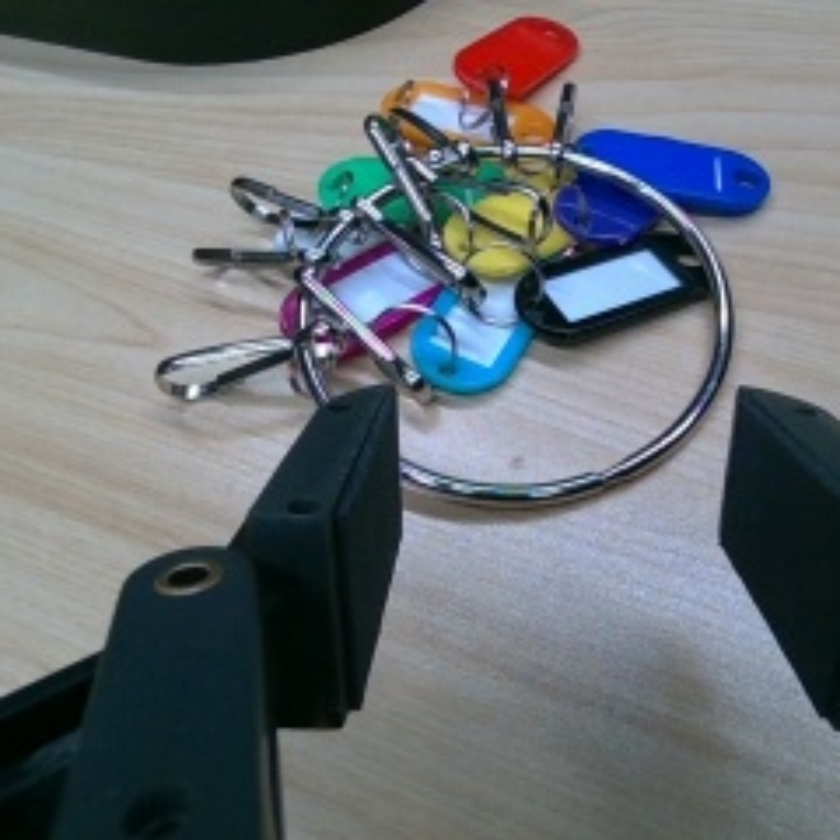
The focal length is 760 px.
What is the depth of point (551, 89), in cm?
21.1
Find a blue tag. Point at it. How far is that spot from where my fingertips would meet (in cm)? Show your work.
Where the fingertips would meet: pixel (562, 464), depth: about 11.2 cm
Blue tag: pixel (712, 180), depth: about 17.7 cm
Ahead = object depth - fingertip depth = 17.7 - 11.2 = 6.5 cm
Right of the fingertips: about 4.0 cm
Down from the fingertips: about -6.2 cm
Total distance = sqrt(ahead^2 + right^2 + down^2) = sqrt(6.5^2 + 4.0^2 + (-6.2)^2) = 9.8 cm
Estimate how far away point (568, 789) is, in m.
0.111
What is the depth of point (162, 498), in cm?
14.3
